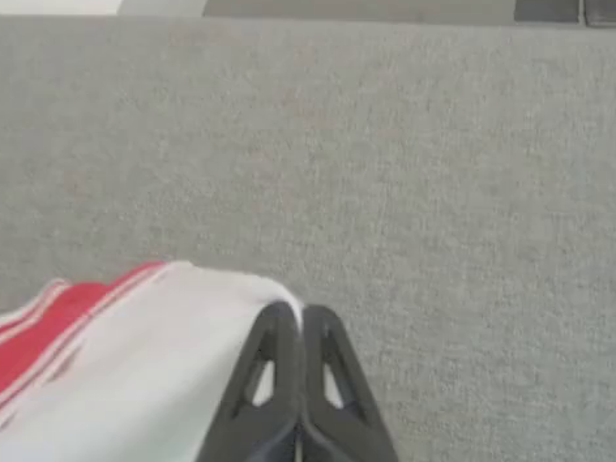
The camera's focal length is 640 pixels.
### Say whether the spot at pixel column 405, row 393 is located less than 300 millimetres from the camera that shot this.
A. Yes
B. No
A. Yes

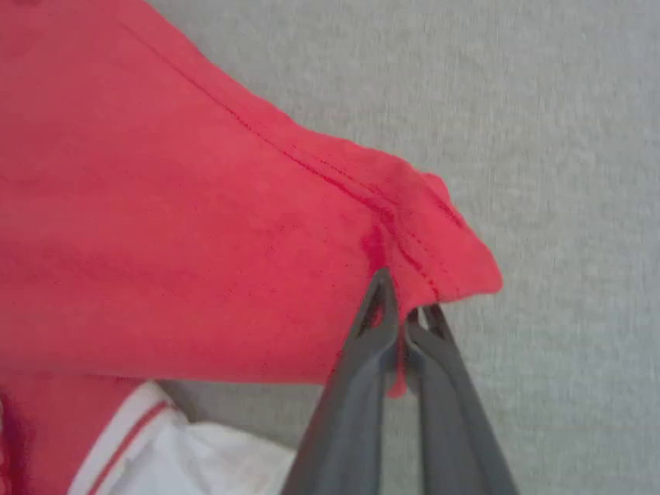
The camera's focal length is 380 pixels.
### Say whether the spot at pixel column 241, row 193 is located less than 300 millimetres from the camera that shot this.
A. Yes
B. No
A. Yes

